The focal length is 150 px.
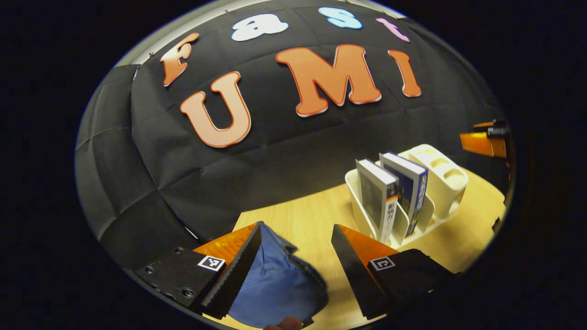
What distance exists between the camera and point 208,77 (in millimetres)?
395

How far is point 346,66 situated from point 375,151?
1.391 feet

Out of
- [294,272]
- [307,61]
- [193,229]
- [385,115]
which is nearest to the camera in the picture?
[294,272]

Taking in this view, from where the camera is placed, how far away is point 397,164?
0.271 metres

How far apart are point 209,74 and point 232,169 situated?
0.482m

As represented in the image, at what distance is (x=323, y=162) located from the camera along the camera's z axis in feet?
1.971

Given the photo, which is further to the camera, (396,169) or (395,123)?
(395,123)

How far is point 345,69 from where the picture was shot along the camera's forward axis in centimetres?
37.9

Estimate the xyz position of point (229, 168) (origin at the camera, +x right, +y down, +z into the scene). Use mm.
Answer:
(-282, -2, 606)

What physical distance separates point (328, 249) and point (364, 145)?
47.1 centimetres

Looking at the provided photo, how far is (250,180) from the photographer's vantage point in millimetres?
641

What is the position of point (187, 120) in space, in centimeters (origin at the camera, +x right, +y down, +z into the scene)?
(-46.5, -24.3, 49.1)

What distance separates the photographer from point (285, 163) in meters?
0.603

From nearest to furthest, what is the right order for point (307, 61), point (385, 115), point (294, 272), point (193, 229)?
point (294, 272), point (307, 61), point (385, 115), point (193, 229)

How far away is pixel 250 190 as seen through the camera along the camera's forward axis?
666 millimetres

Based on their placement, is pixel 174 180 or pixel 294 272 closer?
pixel 294 272

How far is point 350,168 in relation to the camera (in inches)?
24.29

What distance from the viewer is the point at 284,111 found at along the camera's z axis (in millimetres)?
479

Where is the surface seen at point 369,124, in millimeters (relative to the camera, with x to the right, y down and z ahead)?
(310, -200, 508)

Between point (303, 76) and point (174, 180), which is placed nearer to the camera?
point (303, 76)

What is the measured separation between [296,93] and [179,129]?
538 millimetres

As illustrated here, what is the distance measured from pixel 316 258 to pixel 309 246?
60 millimetres

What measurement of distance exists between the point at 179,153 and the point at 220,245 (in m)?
0.653
